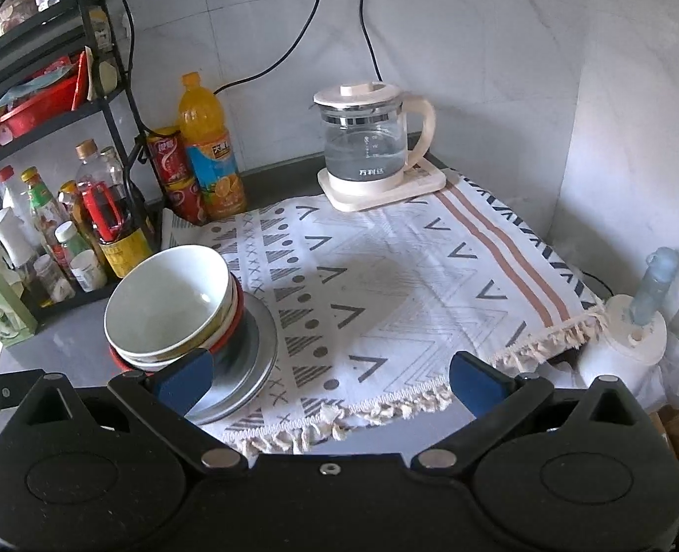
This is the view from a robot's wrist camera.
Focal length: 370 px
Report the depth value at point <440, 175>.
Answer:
25.8 inches.
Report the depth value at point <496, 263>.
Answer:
19.8 inches.
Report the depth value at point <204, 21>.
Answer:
19.3 inches.
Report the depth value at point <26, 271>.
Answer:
18.7 inches.
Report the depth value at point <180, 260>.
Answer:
15.6 inches.
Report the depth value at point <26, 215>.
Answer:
19.4 inches.
